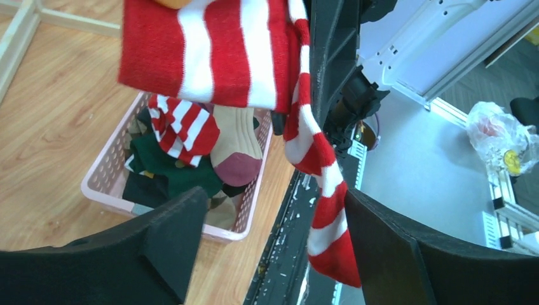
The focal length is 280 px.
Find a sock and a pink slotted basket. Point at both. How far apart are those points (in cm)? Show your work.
Sock: at (184, 125), depth ≈ 37.3 cm
Pink slotted basket: at (103, 181), depth ≈ 36.3 cm
Difference across the image ≈ 12.9 cm
Depth difference = 37.3 − 36.3 = 1.0 cm
Total distance = √(difference across the image² + depth difference²) = √(12.9² + 1.0²) = 12.9 cm
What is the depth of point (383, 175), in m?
0.62
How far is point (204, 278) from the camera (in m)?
0.39
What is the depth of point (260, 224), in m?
0.46
